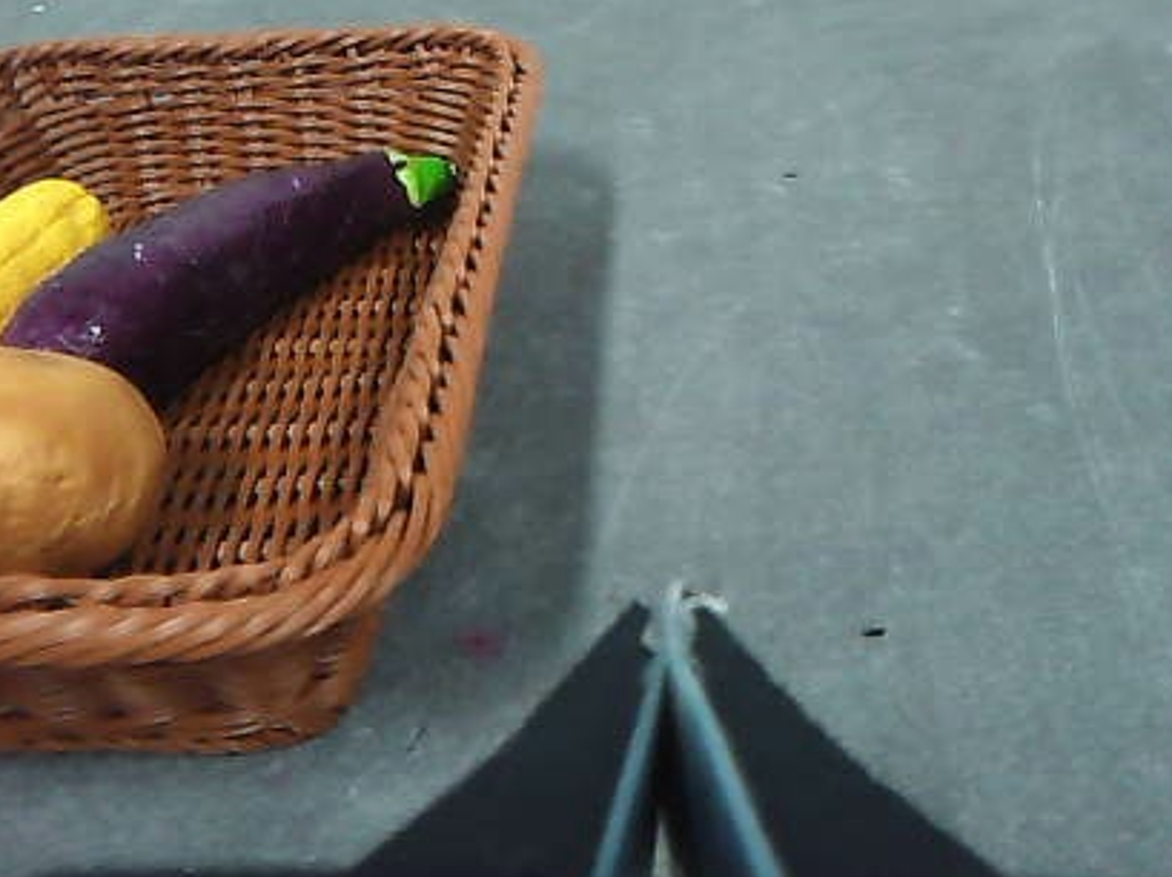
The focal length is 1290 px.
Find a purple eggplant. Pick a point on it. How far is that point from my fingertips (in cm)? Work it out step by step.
Where the fingertips would meet: pixel (680, 629), depth ≈ 13.4 cm
Purple eggplant: pixel (164, 296), depth ≈ 33.2 cm
Forward = object depth − fingertip depth = 33.2 − 13.4 = 19.8 cm
Right of the fingertips ≈ -13.3 cm
Down from the fingertips ≈ -4.7 cm
Straight-line distance = √(forward² + right² + down²) = √(19.8² + (-13.3)² + (-4.7)²) = 24.3 cm
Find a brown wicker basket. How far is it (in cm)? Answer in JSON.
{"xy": [319, 442], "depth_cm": 33.8}
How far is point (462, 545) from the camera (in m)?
0.321
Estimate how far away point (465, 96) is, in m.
0.441
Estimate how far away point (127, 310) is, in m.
0.323
